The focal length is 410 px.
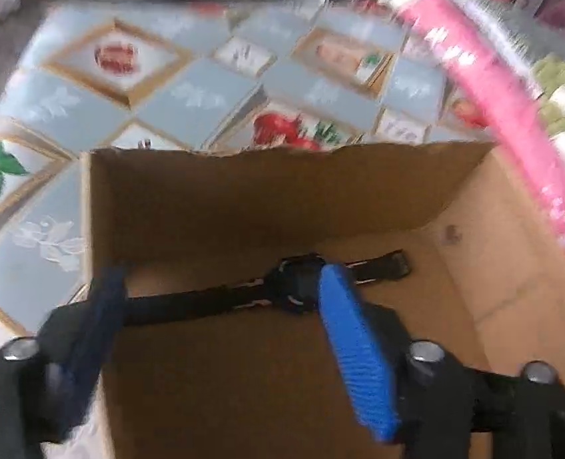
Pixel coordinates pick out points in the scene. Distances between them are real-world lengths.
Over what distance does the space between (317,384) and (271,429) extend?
46 mm

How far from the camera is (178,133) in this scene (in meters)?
0.367

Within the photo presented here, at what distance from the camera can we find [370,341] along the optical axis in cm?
9.0

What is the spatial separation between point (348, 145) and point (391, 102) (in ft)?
0.987

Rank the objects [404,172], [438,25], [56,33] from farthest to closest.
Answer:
[438,25] > [56,33] > [404,172]

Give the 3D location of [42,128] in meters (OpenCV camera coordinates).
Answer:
(-0.215, -0.087, 0.315)

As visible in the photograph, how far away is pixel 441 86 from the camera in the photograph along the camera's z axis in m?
0.572

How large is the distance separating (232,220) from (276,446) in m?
0.152

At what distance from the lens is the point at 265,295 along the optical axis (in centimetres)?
28.4

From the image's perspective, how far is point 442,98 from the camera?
55.2 centimetres

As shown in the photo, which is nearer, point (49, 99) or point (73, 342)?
point (73, 342)

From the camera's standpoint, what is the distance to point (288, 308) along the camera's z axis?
28.9 centimetres

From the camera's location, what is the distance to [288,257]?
0.305 m

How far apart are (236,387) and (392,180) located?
0.180 m

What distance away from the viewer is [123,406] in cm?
21.7

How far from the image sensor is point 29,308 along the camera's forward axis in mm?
234

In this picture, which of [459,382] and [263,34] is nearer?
[459,382]

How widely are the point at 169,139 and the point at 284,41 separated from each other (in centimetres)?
26.8

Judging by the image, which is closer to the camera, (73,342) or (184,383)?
(73,342)

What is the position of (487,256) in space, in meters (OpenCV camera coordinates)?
(0.179, 0.028, 0.327)

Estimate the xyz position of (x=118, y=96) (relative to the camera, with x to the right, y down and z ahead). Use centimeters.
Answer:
(-16.1, -13.0, 36.7)

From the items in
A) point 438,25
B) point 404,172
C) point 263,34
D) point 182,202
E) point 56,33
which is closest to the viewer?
point 182,202

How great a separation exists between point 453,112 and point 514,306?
1.096 ft
